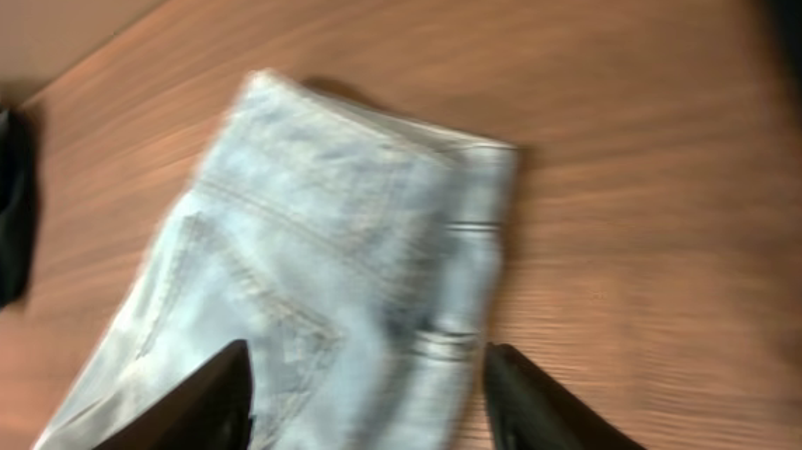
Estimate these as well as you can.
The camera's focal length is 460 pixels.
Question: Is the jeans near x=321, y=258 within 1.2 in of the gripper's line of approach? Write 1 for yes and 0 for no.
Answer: 0

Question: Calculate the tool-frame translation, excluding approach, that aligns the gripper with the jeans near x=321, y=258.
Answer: left by 1.2 in, then down by 2.1 in

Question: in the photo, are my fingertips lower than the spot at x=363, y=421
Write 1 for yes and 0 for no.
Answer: 0

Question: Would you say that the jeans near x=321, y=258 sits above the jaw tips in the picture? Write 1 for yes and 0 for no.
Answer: 1

